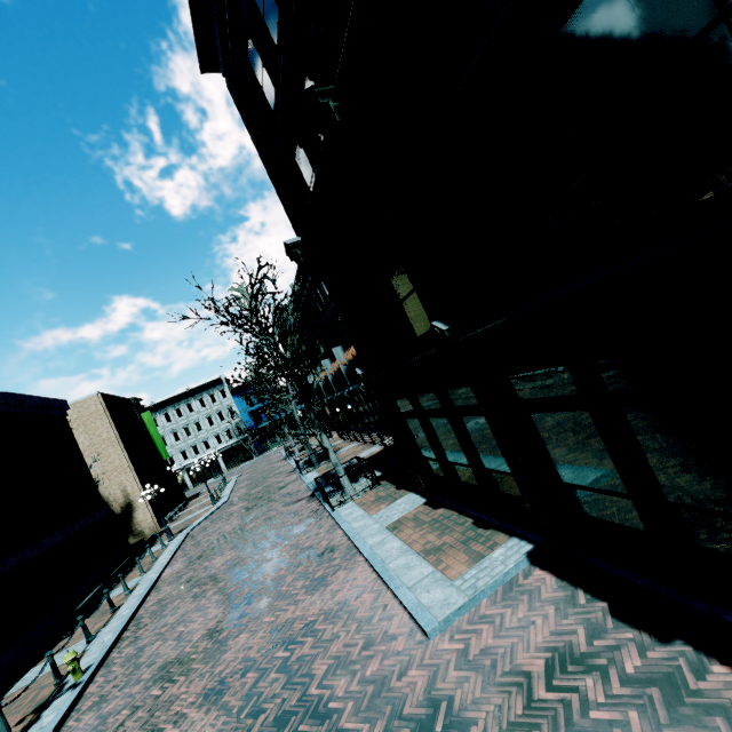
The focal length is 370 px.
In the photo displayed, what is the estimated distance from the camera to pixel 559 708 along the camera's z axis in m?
3.92

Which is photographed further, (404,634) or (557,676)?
(404,634)

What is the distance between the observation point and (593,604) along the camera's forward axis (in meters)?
4.95

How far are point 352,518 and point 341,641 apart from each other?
522 cm

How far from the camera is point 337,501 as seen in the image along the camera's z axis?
13.4 m

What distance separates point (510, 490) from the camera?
23.1 feet

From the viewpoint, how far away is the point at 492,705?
4270mm

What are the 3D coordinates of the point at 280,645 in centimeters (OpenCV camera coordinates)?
(-168, 553, 723)

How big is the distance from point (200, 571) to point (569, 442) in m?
14.7

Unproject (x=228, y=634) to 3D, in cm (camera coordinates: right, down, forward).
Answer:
(-323, 629, 859)

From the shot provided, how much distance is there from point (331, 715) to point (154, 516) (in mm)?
29354

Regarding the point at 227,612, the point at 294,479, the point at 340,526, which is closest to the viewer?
the point at 227,612

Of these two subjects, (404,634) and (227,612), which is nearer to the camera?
(404,634)

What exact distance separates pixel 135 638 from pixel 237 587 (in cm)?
322

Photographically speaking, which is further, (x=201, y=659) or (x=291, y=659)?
(x=201, y=659)

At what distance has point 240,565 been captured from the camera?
41.8ft

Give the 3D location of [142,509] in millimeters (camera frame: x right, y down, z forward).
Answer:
(-17307, 11110, 28328)

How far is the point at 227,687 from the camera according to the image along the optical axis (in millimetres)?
6730

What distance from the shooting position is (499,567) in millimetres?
6301

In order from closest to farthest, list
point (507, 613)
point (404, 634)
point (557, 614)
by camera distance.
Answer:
1. point (557, 614)
2. point (507, 613)
3. point (404, 634)

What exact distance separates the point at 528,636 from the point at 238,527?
53.6 feet

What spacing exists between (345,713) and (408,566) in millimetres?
2871

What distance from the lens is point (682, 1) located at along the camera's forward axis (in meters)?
2.58
